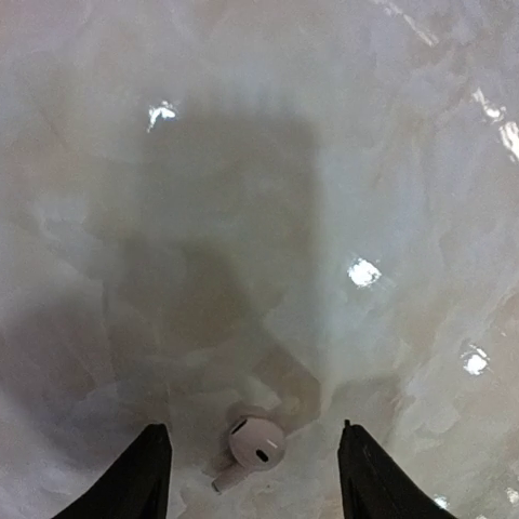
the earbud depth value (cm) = 9.6
